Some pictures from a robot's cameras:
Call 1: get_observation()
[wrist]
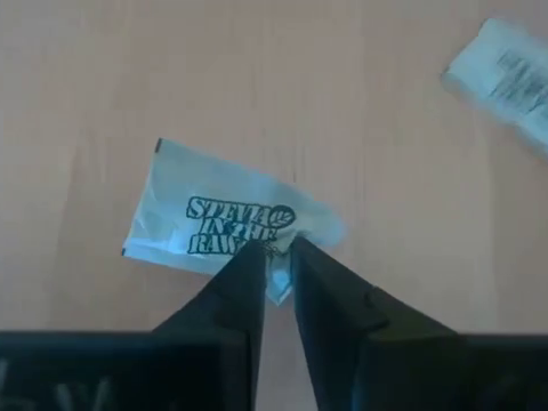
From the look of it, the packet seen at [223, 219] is 11.1 cm from the camera.
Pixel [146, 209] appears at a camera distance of 10.9 cm.
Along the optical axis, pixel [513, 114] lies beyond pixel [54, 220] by 3.2 cm.
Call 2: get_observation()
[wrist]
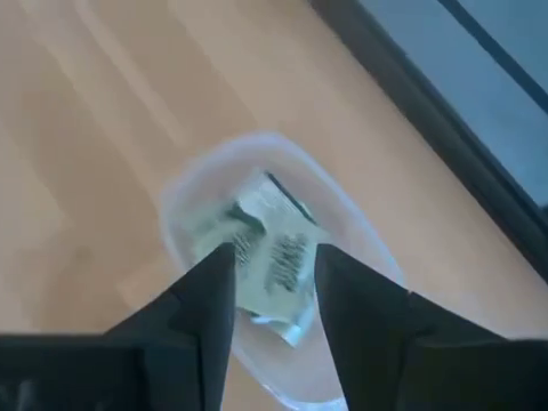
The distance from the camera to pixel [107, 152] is 23.3 cm.
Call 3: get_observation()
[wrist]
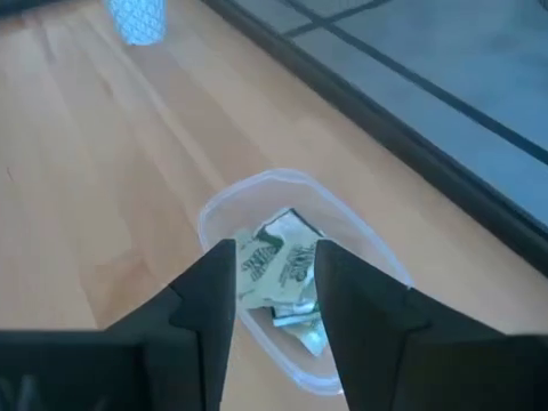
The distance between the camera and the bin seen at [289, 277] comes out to 23.8 cm.
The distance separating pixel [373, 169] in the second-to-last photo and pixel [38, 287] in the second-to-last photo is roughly 22.3 cm.
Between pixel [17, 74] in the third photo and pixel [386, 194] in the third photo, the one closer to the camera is pixel [386, 194] in the third photo.
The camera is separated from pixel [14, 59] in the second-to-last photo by 23.7 cm.
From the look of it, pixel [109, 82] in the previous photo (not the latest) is 24.6 cm from the camera.
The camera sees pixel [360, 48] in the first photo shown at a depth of 13.8 cm.
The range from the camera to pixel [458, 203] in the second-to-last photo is 26.9 cm.
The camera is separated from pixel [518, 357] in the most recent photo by 4.1 cm.
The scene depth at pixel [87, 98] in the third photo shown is 39.9 cm.
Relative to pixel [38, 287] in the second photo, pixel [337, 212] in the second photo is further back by 4.7 cm.
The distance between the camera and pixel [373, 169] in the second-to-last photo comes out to 26.2 cm.
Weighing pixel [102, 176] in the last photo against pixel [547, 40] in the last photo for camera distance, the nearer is pixel [102, 176] in the last photo.
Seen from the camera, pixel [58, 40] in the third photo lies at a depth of 47.7 cm.
